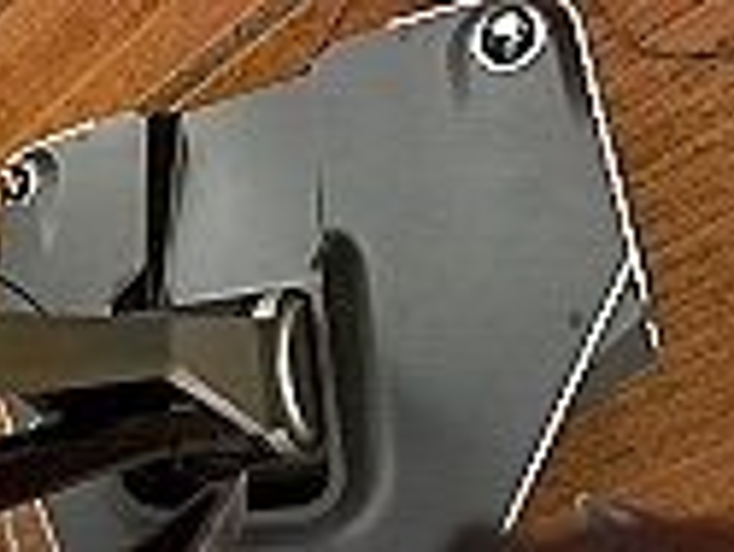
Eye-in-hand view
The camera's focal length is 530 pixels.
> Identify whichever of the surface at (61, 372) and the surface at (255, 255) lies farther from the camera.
The surface at (255, 255).
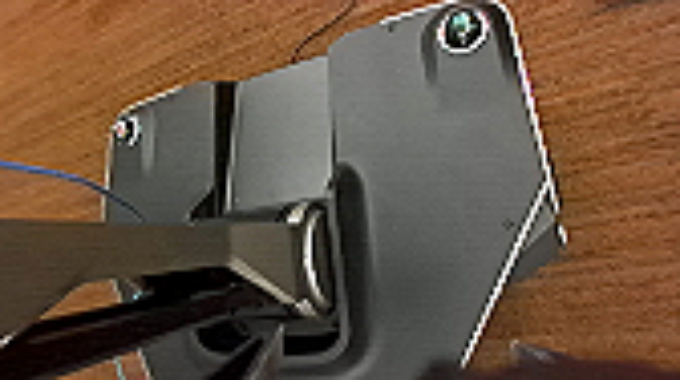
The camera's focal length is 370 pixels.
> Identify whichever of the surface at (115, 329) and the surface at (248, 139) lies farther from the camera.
The surface at (248, 139).
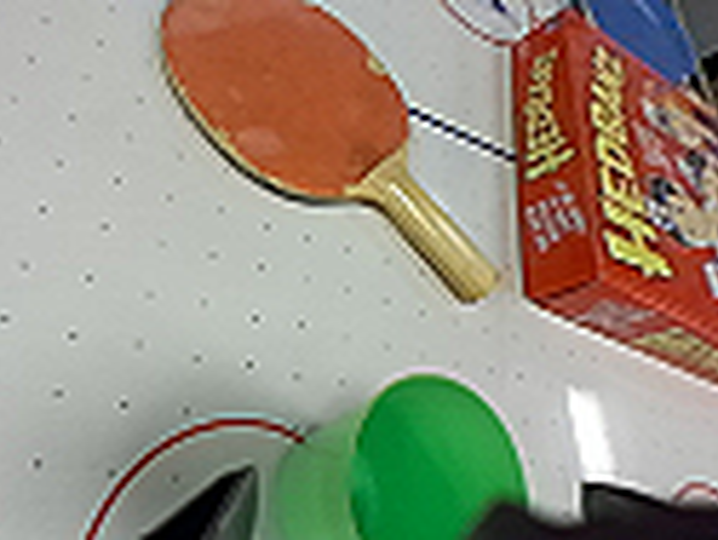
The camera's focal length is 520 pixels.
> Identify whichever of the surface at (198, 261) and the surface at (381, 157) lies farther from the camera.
The surface at (381, 157).
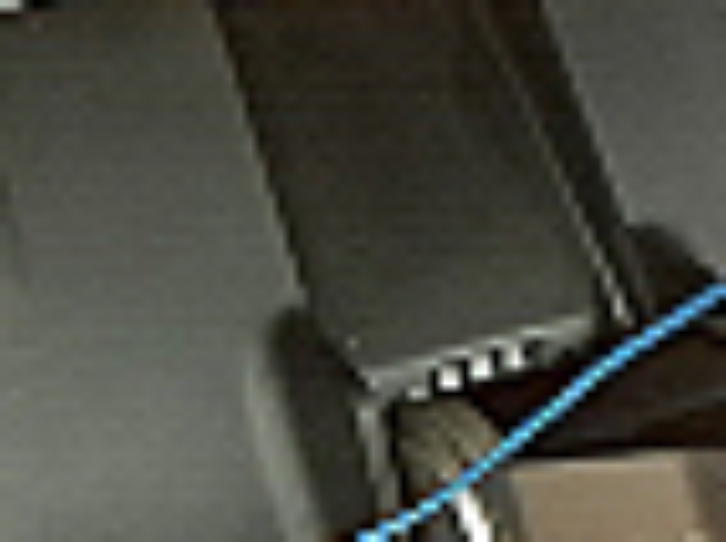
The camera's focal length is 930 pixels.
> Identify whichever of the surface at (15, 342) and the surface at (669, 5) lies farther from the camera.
The surface at (669, 5).
